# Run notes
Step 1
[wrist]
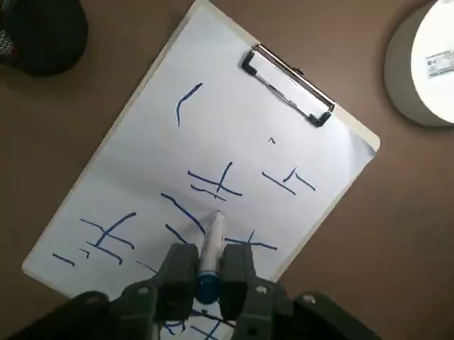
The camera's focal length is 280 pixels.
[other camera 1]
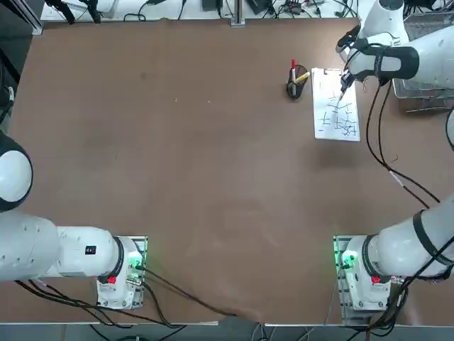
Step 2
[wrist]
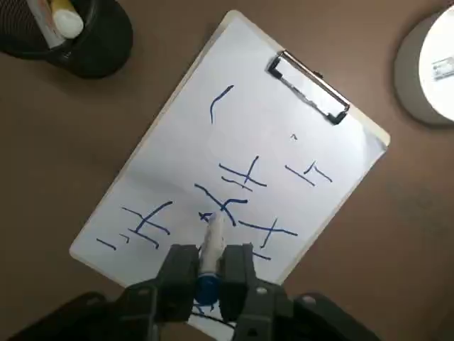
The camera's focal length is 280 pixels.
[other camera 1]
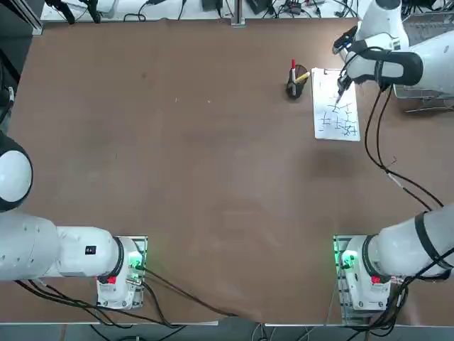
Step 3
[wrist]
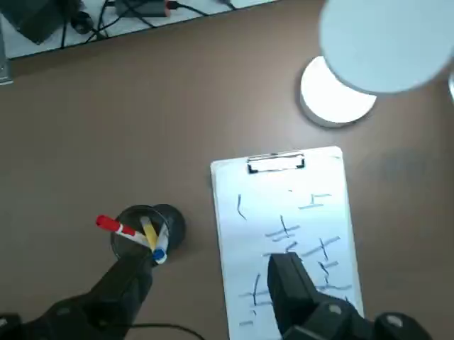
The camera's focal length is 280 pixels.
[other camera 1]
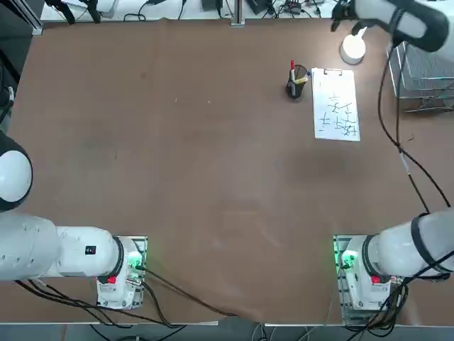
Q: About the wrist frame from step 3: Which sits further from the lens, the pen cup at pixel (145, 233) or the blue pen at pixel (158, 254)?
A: The pen cup
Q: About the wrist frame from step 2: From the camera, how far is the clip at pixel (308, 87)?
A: Approximately 11.2 inches
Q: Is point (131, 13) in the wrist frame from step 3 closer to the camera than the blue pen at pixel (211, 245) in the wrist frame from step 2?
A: No
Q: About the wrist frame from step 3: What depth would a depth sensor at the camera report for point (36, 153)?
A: Approximately 19.9 inches
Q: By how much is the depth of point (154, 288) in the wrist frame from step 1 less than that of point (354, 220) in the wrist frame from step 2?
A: 8.4 inches
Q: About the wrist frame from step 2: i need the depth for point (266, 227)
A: Approximately 12.2 inches
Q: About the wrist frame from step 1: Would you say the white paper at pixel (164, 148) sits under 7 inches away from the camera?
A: No
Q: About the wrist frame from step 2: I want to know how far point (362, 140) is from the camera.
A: Approximately 11.8 inches
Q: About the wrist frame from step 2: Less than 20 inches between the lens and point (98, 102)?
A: Yes
